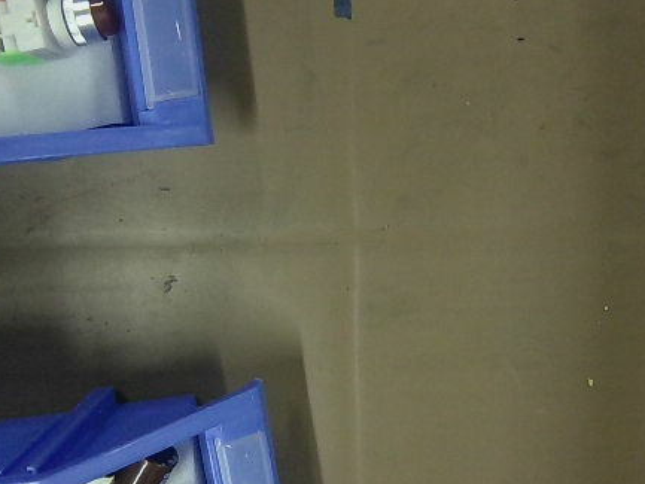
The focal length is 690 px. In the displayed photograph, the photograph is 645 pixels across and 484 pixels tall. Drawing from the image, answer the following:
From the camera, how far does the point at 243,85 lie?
0.42 meters

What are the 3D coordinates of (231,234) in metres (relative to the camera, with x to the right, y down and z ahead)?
(-0.057, -0.005, 0.434)

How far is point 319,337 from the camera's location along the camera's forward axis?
442 millimetres

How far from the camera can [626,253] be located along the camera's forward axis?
0.42 m

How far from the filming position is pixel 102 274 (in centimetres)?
44.4

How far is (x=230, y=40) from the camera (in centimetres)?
41.6

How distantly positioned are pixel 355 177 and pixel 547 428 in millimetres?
208

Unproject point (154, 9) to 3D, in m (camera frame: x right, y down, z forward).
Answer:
(-0.083, -0.114, 0.345)

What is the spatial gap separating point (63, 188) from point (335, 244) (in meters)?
0.17

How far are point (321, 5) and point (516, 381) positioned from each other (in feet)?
0.87

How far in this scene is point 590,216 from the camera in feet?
1.39

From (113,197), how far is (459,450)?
0.28m

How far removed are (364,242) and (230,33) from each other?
14.9 centimetres

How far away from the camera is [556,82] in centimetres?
41.1

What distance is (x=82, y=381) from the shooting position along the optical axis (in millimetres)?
454

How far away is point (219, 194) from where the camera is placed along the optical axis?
43.1 cm

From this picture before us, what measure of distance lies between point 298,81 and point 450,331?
18.3 cm

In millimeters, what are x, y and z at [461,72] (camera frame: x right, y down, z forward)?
(83, -102, 412)
